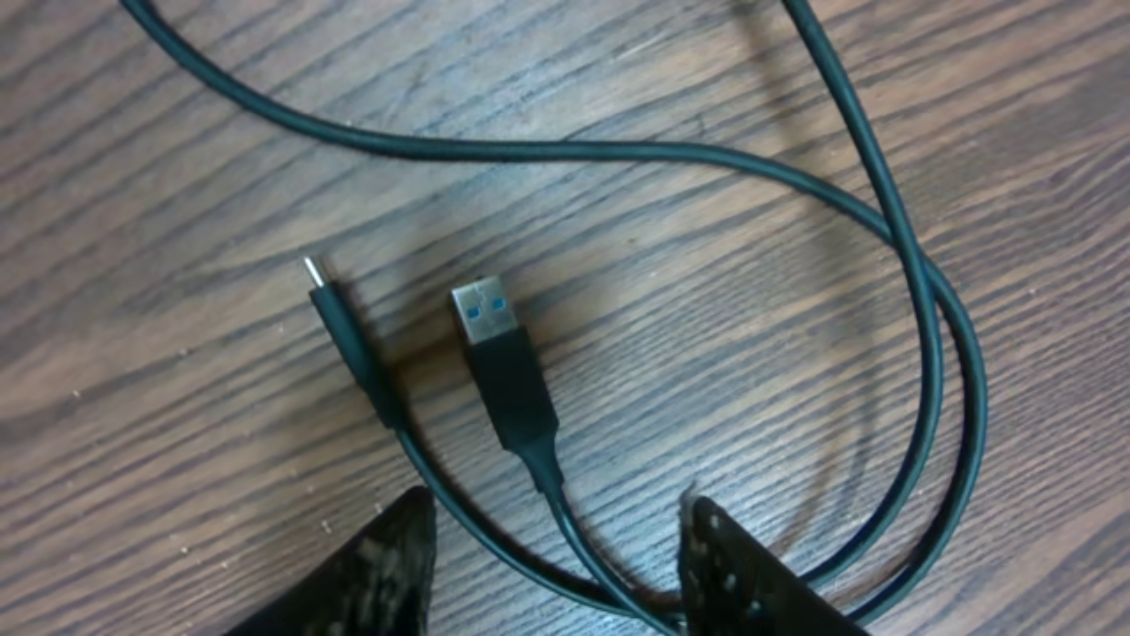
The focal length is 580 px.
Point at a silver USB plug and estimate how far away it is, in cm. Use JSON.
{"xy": [484, 311], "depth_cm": 12.7}
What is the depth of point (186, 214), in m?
0.125
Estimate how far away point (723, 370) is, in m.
0.142
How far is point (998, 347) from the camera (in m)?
0.150
